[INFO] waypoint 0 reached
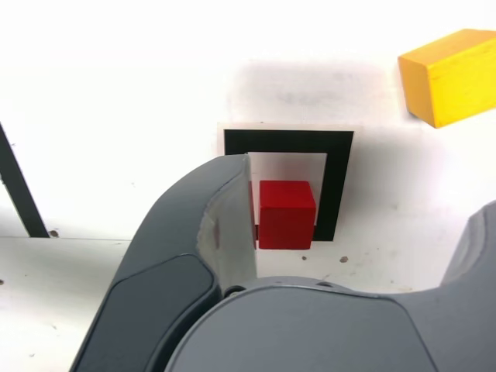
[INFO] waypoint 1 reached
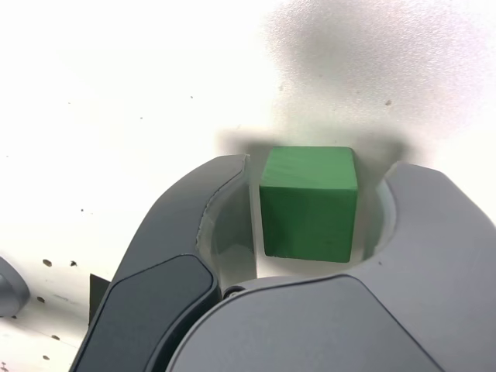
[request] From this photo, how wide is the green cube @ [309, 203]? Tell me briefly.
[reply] About 4.0 cm across.
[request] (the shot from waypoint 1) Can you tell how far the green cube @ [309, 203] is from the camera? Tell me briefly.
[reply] Roughly 12.7 cm from the viewpoint.
